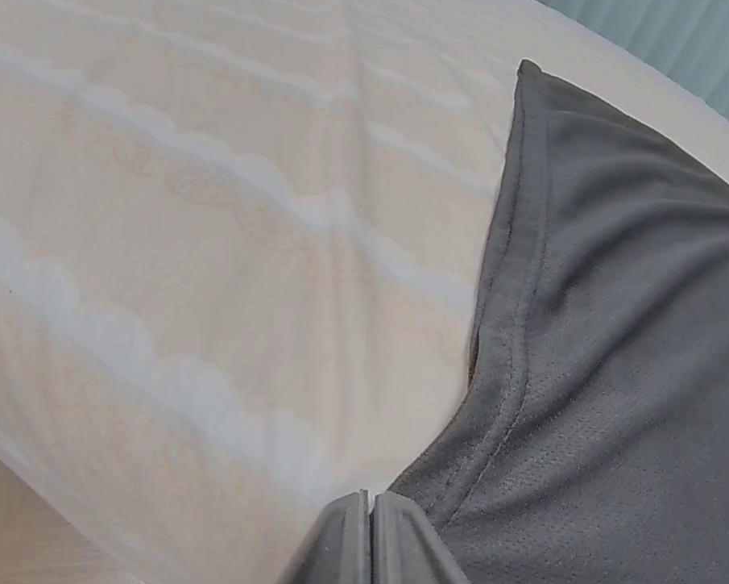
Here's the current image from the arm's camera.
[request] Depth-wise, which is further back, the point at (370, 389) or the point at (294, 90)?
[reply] point at (294, 90)
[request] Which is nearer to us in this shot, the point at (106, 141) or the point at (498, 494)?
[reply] point at (498, 494)
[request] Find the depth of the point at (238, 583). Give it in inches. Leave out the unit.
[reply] 4.2
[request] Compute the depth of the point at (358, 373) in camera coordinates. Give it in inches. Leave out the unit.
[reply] 4.4
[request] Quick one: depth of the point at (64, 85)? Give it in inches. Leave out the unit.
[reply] 6.1
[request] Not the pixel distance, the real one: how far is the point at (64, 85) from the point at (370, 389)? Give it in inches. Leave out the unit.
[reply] 7.4
